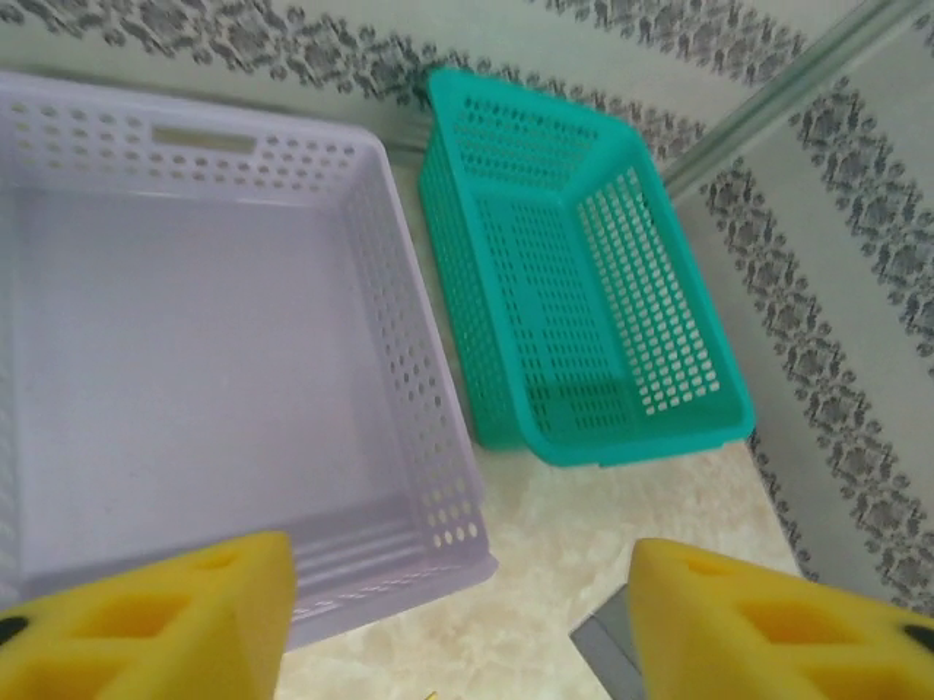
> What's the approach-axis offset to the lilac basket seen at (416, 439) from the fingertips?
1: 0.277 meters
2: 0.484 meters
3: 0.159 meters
1
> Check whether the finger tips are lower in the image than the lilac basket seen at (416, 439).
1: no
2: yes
2
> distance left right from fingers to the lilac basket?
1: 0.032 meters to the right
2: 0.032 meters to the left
2
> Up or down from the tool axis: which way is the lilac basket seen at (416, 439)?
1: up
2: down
2
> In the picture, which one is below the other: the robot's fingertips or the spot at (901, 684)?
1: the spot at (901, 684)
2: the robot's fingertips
1
